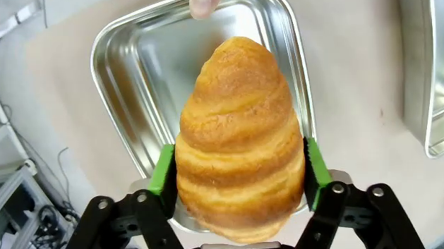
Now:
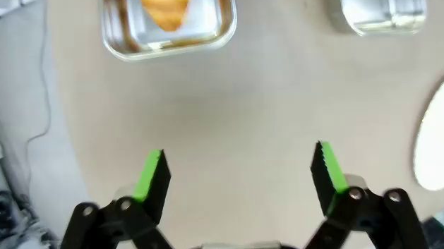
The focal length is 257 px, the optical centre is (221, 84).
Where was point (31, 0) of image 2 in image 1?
[27, 16]
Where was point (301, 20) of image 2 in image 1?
[374, 130]
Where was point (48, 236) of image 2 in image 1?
hidden
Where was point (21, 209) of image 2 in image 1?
[64, 215]
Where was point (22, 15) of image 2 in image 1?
[23, 33]
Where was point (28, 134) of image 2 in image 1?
[58, 147]
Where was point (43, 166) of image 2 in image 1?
[79, 174]
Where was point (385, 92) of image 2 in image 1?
[436, 163]
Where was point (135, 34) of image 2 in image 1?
hidden
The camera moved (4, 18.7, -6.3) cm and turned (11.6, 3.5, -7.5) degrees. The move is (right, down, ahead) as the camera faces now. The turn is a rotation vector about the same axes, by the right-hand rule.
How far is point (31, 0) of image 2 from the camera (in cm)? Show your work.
Same point in image 1: (27, 16)
Lens distortion: too large to triangulate
Depth by eye ≈ 104.4 cm
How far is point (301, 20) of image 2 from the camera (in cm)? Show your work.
Same point in image 1: (374, 130)
Lens distortion: too large to triangulate
Depth by eye ≈ 28.4 cm
